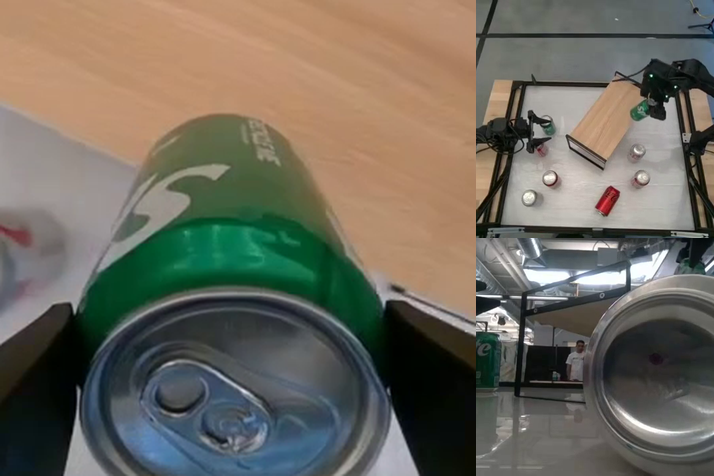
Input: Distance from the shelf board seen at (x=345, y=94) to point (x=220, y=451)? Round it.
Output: 7 inches
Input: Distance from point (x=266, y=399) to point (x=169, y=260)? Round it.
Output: 1 inch
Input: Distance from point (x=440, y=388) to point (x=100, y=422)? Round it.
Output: 2 inches
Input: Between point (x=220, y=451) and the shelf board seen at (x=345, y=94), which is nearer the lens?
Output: Point (x=220, y=451)
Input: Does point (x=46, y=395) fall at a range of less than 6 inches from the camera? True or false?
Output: True
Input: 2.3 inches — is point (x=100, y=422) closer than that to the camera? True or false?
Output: False
